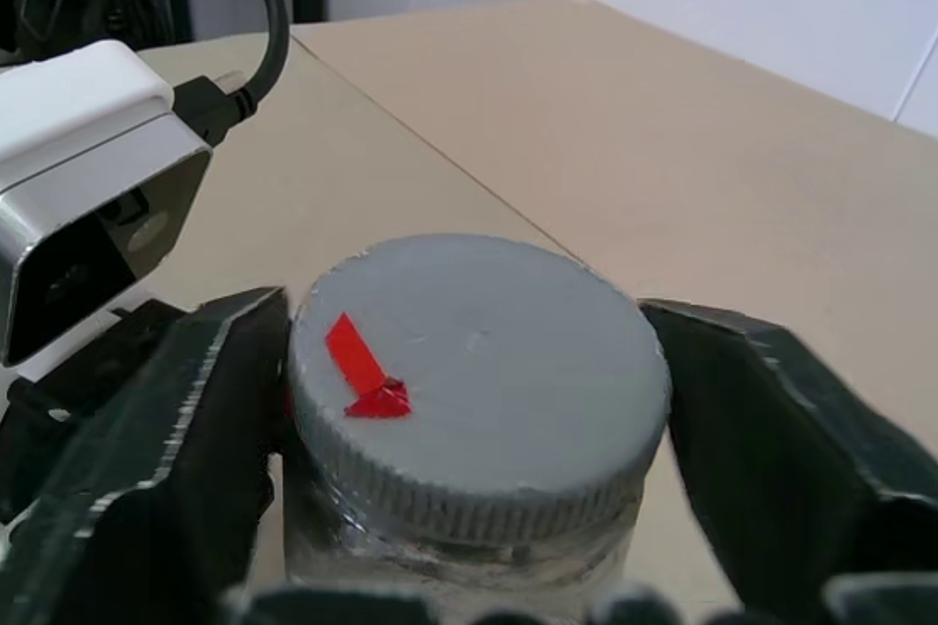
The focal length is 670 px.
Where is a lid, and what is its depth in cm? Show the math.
Pixel: (480, 385)
Opposite edges: (290, 376), (666, 403)
Apparent size = √((666 − 290)² + (403 − 376)²) = 377 px
Real size ≈ 4.4 cm
Distance from the camera = focal length × real size / apparent size = 670 × 4.4 / 377 = 7.8 cm
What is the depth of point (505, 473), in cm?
6.7
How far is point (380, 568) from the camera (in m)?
0.076
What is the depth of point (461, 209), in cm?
43.7
